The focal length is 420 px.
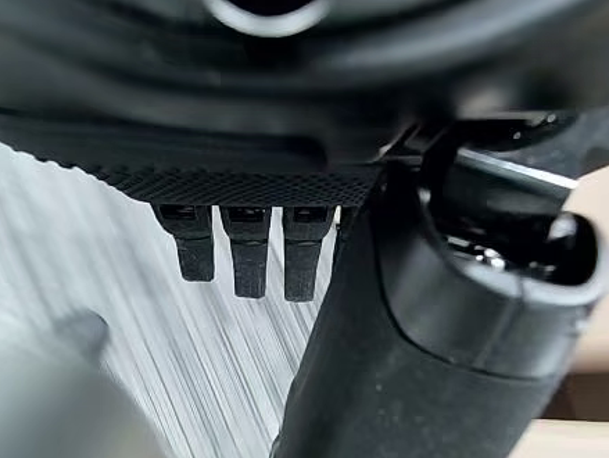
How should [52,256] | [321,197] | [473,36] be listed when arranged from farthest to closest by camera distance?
[52,256] > [321,197] > [473,36]

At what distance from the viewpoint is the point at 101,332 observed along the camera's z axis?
0.532 m

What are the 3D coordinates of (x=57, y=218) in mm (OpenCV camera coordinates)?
(-326, -13, 544)

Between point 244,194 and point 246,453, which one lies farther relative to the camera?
point 246,453

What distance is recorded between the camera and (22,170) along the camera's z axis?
0.540 m

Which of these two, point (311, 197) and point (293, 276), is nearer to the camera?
point (311, 197)

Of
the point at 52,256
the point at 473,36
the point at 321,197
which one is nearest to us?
the point at 473,36

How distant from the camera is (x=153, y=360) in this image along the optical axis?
1.821 feet

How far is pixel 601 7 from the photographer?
0.139 ft

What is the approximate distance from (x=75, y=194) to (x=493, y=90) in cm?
61.2

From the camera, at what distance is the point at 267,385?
62.6cm

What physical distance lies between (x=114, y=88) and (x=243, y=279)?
5.26 inches

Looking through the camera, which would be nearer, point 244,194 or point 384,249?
point 384,249

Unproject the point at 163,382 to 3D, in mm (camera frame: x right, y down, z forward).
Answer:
(-197, 212, 553)

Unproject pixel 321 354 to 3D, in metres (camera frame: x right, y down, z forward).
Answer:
(0.003, 0.021, 0.068)

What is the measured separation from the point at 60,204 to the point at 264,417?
1.371ft

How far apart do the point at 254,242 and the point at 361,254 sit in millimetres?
90

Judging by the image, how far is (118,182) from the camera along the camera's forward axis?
7.9cm

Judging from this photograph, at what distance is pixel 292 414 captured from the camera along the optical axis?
0.077 metres

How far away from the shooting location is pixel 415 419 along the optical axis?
0.193 ft

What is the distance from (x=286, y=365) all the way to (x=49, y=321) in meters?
0.343

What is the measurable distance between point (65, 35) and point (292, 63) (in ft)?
0.076

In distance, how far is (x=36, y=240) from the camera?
526mm
